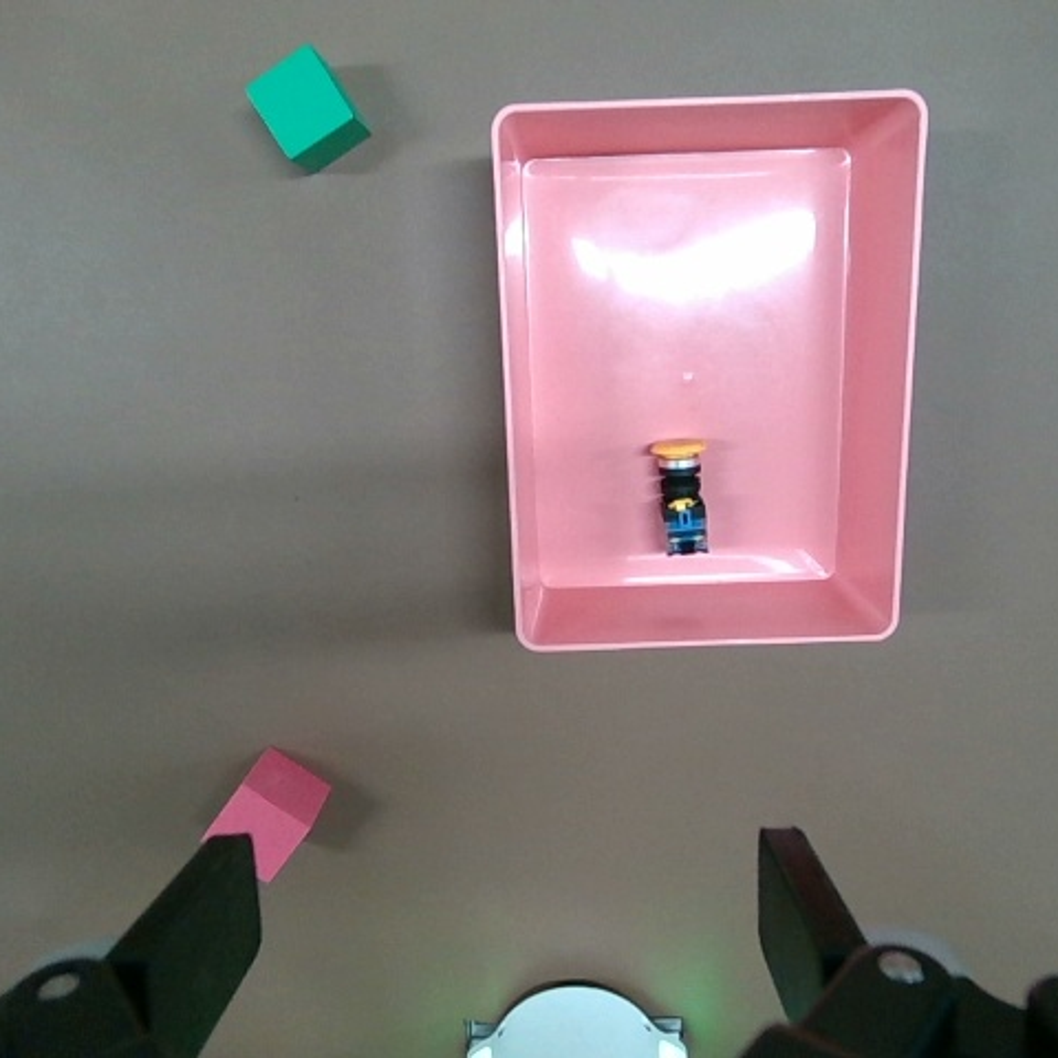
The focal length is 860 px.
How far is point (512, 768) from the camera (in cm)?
67.1
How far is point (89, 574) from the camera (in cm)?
63.6
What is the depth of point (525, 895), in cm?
70.0
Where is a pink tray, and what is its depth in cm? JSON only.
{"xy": [708, 254], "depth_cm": 57.3}
